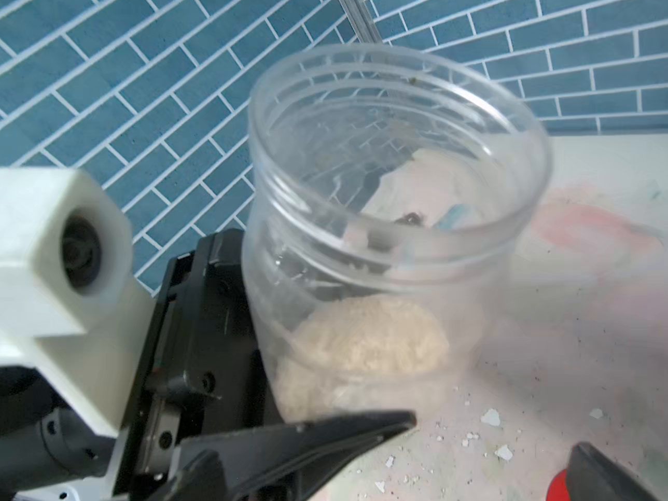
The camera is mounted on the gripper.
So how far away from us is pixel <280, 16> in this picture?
Roughly 27.0 inches.

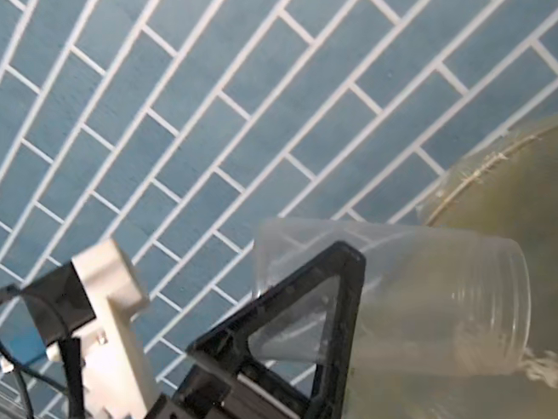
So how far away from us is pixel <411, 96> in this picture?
Roughly 19.5 inches.

